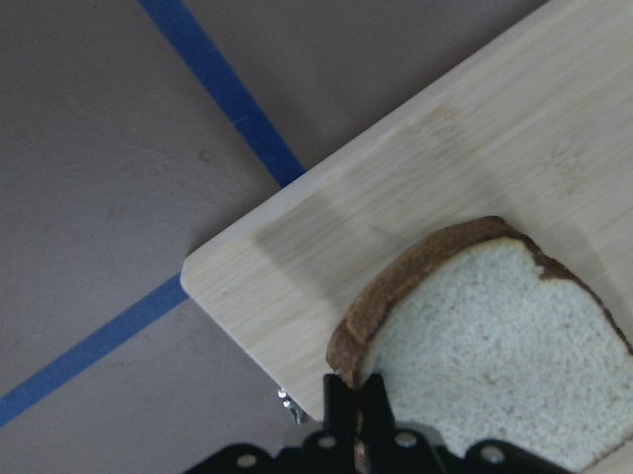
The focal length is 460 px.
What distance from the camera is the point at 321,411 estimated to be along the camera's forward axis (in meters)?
0.185

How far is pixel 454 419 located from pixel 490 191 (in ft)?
0.283

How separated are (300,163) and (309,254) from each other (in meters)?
0.031

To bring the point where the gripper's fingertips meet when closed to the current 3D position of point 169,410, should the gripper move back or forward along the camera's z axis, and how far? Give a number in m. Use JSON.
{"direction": "forward", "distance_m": 0.034}

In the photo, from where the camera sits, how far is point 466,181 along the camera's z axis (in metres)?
0.152

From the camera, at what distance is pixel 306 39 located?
5.59 inches

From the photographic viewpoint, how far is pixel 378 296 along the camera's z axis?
0.510 feet

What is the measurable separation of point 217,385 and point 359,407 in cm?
7.5

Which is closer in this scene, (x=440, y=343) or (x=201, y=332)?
(x=440, y=343)

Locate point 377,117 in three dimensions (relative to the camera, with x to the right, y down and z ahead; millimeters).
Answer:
(20, -40, 154)

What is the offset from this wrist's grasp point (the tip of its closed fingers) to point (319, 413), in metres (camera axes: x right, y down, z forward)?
(-0.011, 0.013, 0.025)

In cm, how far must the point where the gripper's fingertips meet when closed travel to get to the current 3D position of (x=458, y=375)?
3.9

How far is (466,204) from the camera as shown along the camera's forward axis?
0.156 m

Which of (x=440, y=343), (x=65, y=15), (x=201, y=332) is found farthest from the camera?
(x=201, y=332)

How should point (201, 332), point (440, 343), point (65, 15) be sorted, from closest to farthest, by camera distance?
point (65, 15) < point (440, 343) < point (201, 332)

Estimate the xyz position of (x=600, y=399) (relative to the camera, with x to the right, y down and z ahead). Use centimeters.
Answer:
(11.2, 6.5, 18.2)

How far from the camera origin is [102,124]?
0.144 meters

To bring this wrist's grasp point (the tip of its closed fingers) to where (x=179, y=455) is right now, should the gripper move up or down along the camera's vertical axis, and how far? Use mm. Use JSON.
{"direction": "down", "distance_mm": 40}

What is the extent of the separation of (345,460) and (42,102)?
13.4cm

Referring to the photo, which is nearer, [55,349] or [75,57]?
[75,57]

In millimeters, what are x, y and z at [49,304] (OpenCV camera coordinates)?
(-98, 25, 167)

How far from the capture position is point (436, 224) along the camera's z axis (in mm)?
157

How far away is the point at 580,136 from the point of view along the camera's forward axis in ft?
0.496

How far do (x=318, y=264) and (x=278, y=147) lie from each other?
0.042 meters

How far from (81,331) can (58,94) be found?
0.284 feet

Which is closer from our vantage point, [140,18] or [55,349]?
[140,18]

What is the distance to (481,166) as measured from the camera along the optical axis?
0.151 m
